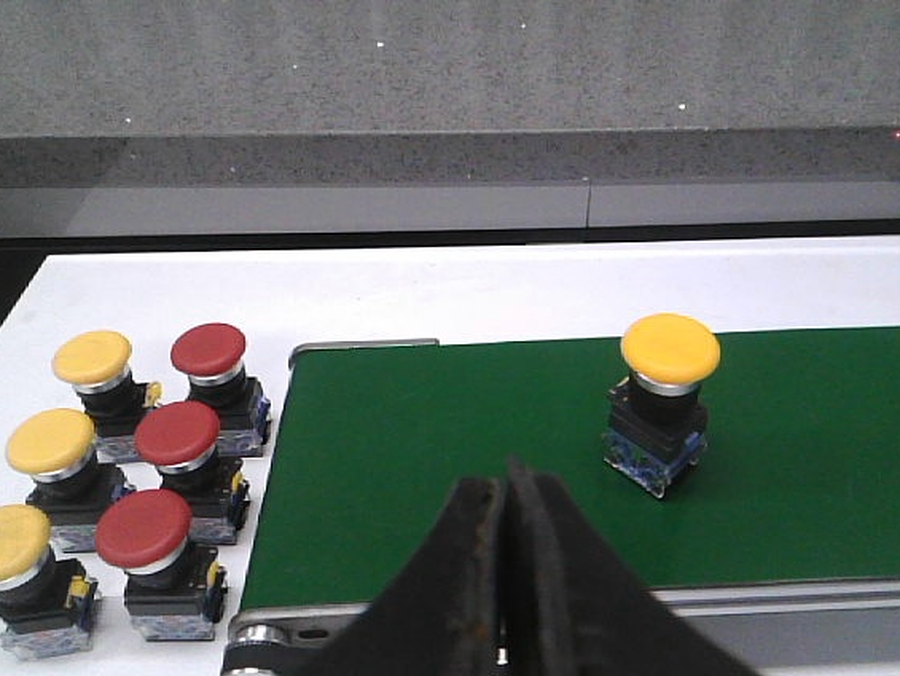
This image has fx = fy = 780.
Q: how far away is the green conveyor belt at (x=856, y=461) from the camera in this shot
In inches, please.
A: 14.0 in from the camera.
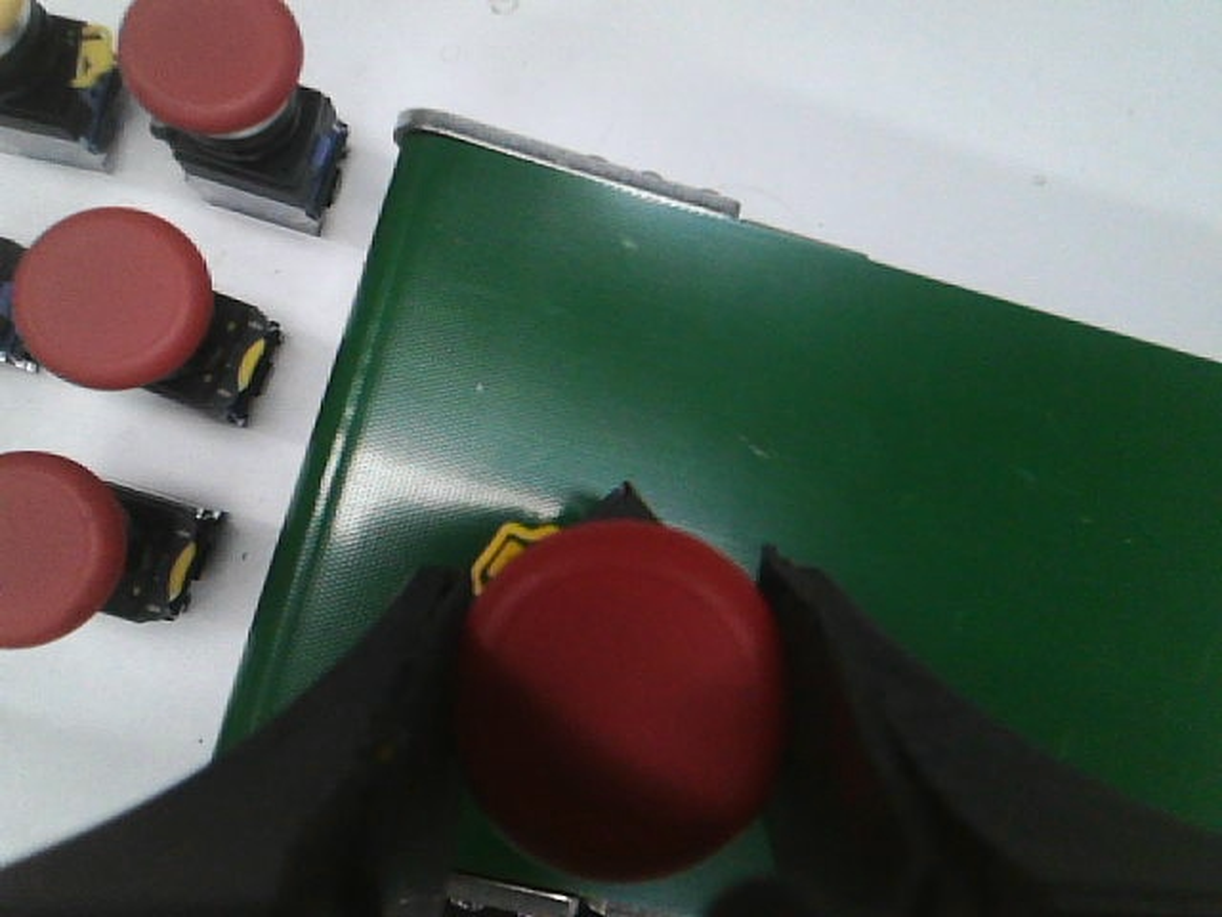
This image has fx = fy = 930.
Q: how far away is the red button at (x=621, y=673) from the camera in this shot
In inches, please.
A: 4.1 in from the camera.
